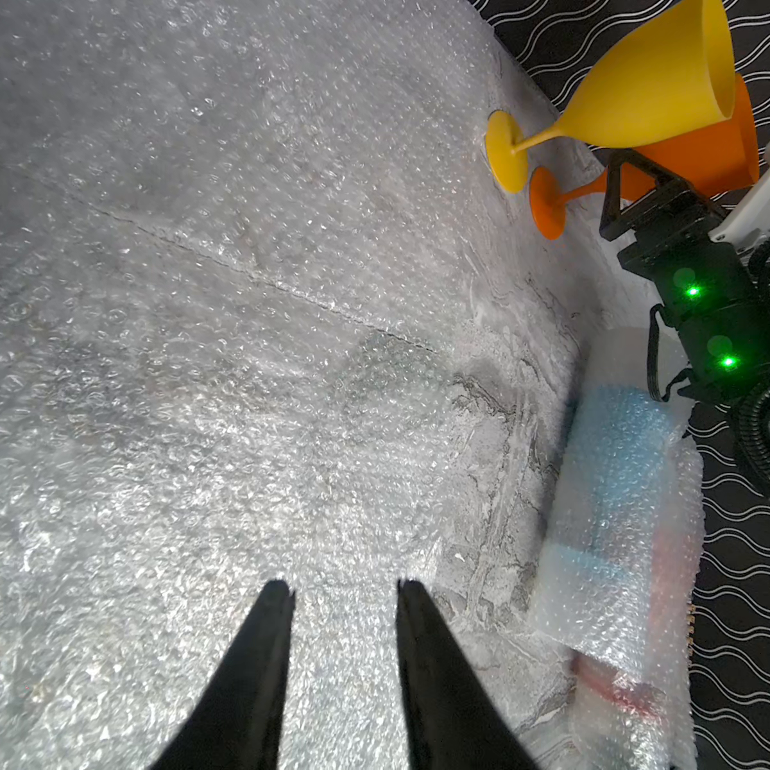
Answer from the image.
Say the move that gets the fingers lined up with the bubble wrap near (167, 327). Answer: 94 mm to the left; 6 mm up
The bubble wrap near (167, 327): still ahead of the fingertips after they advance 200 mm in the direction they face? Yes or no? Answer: No
